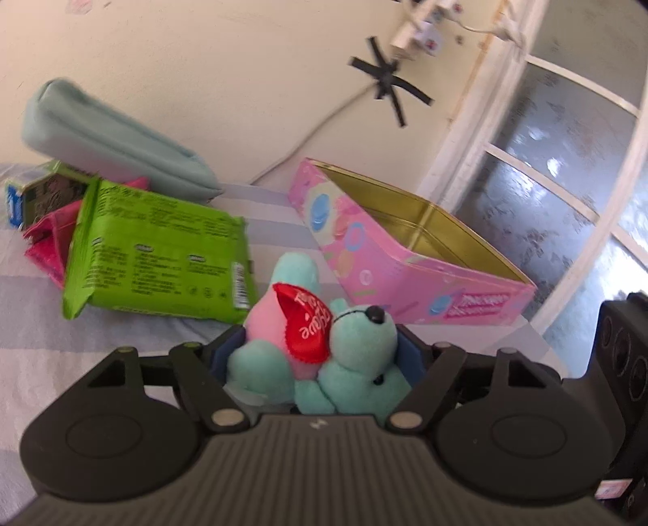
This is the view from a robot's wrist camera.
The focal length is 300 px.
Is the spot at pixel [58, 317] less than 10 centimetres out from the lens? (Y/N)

N

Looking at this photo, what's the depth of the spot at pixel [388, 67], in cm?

Roughly 42.9 centimetres.

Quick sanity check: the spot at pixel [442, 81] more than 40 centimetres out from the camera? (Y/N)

Y

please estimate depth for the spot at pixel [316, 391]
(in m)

The camera is 0.117 metres from the spot at pixel [316, 391].

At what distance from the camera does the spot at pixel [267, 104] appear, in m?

That's 0.385 metres.

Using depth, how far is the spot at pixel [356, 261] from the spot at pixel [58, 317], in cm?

Roughly 24.0 centimetres.

